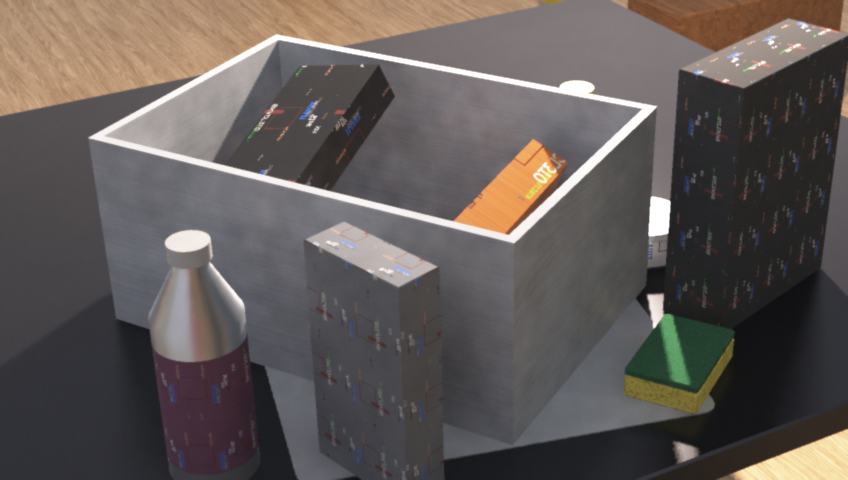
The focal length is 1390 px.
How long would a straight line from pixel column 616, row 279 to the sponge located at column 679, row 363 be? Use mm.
108
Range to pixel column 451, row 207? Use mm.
1279
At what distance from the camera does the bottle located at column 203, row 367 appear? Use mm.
935
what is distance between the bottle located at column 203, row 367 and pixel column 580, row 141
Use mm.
409
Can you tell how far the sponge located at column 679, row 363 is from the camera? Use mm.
1065
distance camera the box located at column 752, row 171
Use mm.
1091
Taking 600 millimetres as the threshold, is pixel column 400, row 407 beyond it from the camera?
Yes
